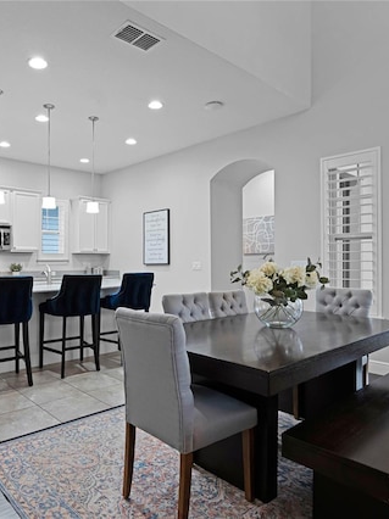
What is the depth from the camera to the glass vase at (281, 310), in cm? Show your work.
Opposite edges: (253, 309), (302, 312)
Physical span across the view ≈ 31.8 cm
Span in pixels = √((302 − 253)² + (312 − 309)²) = 49 px
Focal length ≈ 400 px
Depth = focal length × physical span / span in pixels = 400 × 31.8 / 49 = 259.6 cm
